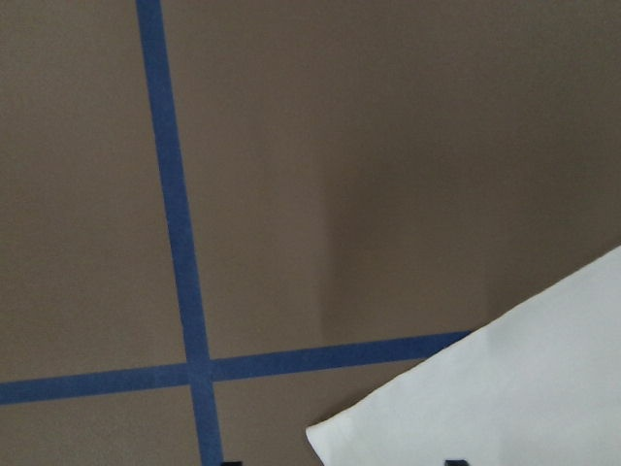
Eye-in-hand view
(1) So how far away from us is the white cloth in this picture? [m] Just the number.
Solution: 0.197
